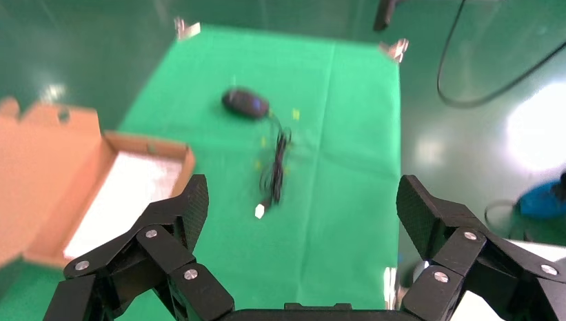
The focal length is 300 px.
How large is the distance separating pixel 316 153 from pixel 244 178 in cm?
13.5

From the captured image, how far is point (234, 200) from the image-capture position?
49.3cm

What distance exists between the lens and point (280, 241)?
451mm

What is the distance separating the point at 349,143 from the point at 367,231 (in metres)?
0.167

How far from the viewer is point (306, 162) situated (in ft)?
1.736

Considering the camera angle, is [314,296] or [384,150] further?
[384,150]

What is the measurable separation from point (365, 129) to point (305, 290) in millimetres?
311

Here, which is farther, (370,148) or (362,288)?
(370,148)

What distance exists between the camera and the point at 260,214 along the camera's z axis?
0.478 meters

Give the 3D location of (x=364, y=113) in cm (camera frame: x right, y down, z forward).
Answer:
(16.0, -9.2, 58.8)

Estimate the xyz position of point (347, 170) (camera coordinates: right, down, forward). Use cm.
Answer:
(11.1, 1.7, 51.7)

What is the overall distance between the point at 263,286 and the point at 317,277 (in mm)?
77

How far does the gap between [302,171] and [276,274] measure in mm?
176

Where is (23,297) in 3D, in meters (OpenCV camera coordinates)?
(-0.388, 0.204, 0.445)

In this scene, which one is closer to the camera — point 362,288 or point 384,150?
point 362,288

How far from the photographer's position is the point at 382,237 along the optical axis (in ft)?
1.476

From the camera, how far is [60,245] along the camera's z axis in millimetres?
479

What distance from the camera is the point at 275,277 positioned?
42.4 cm

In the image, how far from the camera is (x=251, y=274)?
0.427 m

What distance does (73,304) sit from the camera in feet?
0.252

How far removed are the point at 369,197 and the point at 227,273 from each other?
0.820ft
